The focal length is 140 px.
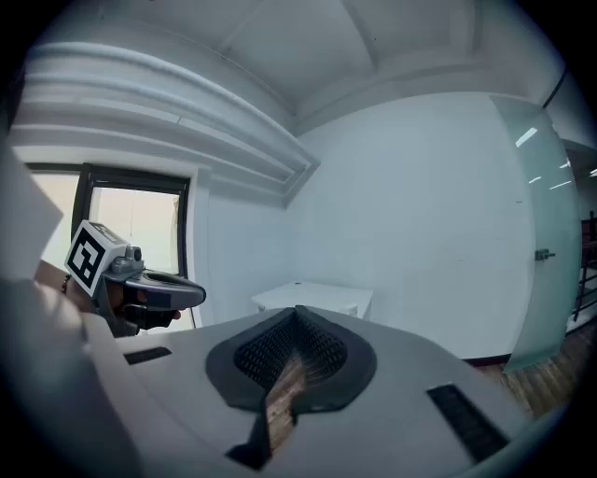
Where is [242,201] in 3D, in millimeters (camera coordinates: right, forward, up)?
(-488, 1156, 313)

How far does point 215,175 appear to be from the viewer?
3.168 ft

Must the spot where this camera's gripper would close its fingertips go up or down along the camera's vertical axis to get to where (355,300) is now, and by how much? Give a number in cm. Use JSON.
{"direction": "down", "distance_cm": 37.9}

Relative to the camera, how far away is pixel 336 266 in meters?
1.209

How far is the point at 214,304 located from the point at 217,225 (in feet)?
1.940

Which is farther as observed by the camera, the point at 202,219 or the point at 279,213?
the point at 279,213

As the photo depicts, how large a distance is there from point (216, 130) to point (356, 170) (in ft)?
3.678

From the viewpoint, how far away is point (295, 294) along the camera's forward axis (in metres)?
1.072

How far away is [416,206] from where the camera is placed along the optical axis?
82.9 cm

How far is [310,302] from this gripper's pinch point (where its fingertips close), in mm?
906

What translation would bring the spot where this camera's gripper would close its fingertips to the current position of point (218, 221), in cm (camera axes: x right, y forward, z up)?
(-59.6, 87.6, 17.0)

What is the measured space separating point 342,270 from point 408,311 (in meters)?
0.626

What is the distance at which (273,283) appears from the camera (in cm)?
135.5

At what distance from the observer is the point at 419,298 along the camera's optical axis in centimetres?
80.1

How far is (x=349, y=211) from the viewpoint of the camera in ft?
3.733

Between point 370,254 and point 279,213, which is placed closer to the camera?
point 370,254

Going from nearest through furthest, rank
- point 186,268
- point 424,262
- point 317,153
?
point 424,262, point 186,268, point 317,153

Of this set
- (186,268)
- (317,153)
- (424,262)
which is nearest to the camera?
(424,262)

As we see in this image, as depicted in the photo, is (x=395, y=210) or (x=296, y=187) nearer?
(x=395, y=210)

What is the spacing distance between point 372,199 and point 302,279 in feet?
3.281

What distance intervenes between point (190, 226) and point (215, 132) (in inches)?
27.23

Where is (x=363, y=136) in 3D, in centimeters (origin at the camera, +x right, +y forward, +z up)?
(57.3, 102.3, 88.6)

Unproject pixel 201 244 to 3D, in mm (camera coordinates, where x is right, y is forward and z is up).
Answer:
(-632, 819, -46)

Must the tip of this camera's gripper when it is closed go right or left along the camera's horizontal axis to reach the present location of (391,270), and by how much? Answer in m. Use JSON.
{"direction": "right", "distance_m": 0.711}

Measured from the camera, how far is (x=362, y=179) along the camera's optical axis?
1.060 m

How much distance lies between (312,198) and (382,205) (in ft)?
2.139

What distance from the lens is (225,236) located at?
1.018 metres
